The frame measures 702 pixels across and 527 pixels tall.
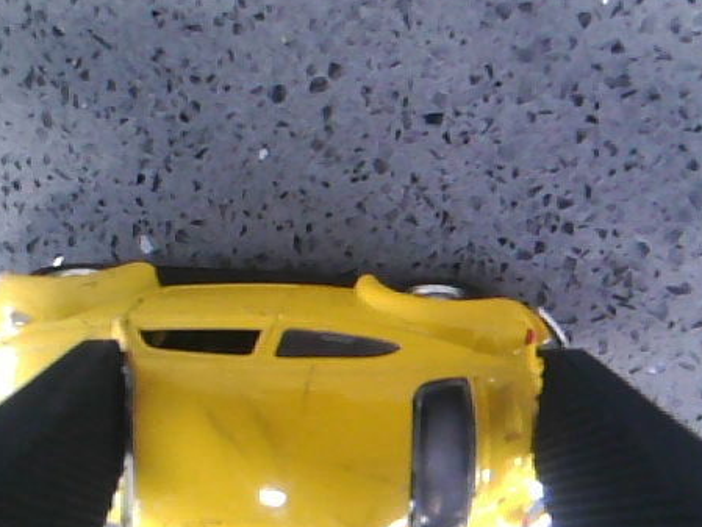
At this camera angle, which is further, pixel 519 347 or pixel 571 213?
pixel 571 213

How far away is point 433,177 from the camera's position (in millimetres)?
139

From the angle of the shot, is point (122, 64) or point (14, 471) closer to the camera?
point (14, 471)

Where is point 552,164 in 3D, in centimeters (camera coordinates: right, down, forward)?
(3.6, -1.7, 13.6)

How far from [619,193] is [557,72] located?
0.024 m

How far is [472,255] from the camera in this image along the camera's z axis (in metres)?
0.141

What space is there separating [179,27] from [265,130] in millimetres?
25

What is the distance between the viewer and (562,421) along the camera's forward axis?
0.360ft

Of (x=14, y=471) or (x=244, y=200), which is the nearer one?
(x=14, y=471)

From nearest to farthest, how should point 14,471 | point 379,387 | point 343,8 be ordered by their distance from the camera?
point 14,471 → point 379,387 → point 343,8

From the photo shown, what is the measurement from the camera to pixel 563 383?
10.9 centimetres

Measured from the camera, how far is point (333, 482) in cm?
10.4

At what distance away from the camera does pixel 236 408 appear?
106 millimetres

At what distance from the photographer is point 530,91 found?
5.27 inches

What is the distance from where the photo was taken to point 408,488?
105 mm

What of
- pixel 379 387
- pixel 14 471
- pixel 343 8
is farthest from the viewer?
pixel 343 8

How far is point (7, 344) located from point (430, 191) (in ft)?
0.246

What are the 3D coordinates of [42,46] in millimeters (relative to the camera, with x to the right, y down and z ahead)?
(-58, -41, 143)

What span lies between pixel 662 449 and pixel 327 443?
4.1 centimetres

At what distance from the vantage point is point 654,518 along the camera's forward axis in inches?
3.36

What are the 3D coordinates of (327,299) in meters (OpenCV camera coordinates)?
(-0.004, 0.006, 0.122)

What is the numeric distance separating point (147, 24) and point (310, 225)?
48 mm

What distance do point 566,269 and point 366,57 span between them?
0.172ft
